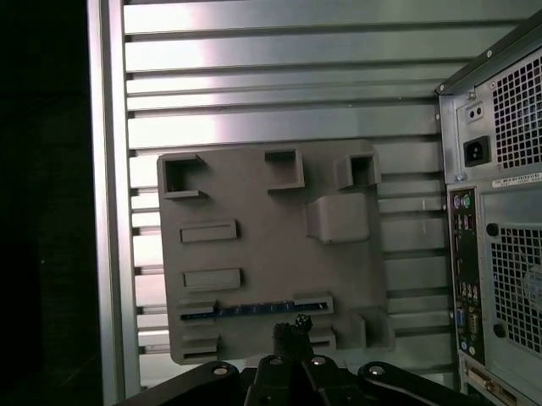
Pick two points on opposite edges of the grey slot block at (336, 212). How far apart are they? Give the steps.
Physical size ≈ 2.9 cm
Edges: (335, 194), (339, 243)
Size in pixels = √((339 − 335)² + (243 − 194)²) = 49 px
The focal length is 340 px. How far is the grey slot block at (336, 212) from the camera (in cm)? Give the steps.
Distance = focal length × physical size / size in pixels = 340 × 2.9 / 49 = 20.1 cm
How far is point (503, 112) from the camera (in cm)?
27.2
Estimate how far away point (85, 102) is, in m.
1.146
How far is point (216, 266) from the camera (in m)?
0.330
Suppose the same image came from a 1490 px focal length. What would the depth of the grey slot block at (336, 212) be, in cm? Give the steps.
Distance = focal length × physical size / size in pixels = 1490 × 2.9 / 49 = 88.2 cm
